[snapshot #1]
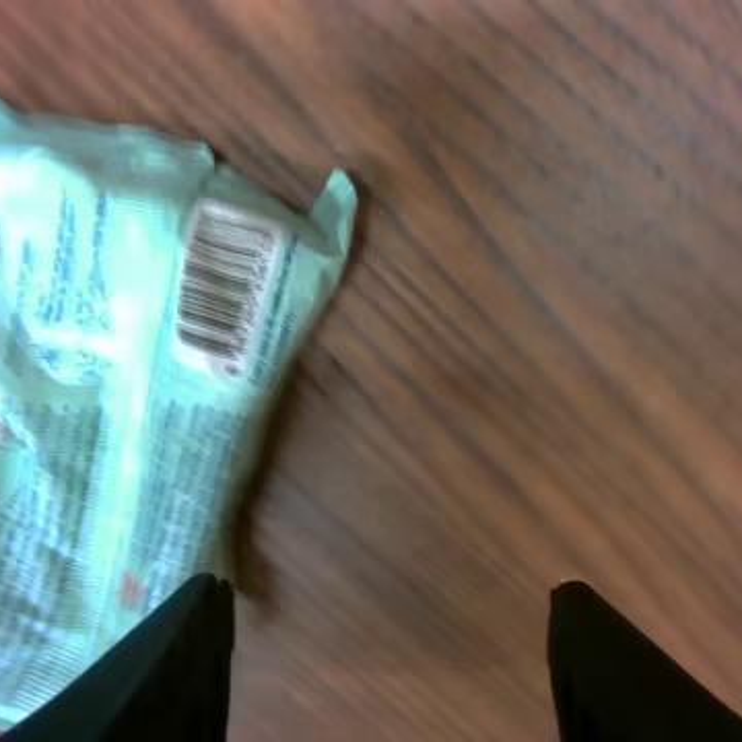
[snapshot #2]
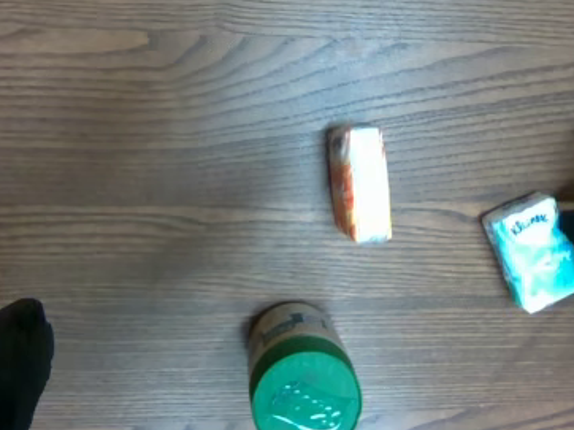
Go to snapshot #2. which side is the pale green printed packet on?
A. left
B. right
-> B.
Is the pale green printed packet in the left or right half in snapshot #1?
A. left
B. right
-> A.
